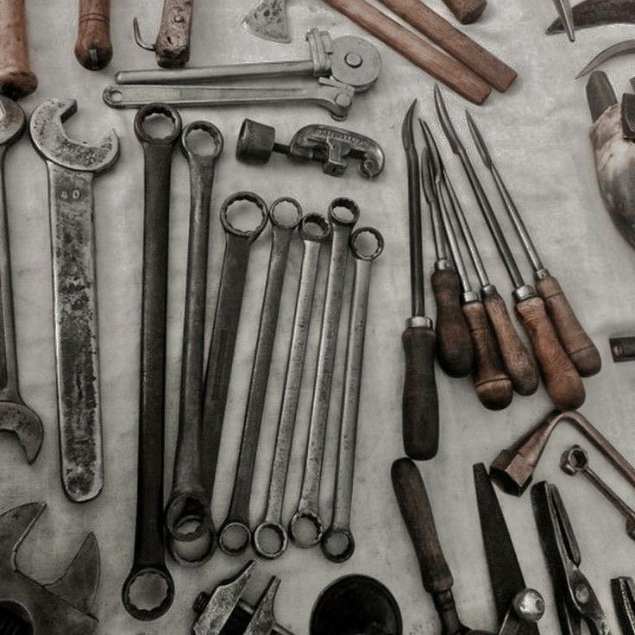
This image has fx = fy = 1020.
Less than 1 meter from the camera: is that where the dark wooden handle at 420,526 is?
yes
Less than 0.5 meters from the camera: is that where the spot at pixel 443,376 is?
no
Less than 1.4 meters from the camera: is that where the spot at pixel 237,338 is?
yes
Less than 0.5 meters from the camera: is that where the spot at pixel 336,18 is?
no
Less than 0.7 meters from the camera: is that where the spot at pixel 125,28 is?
no
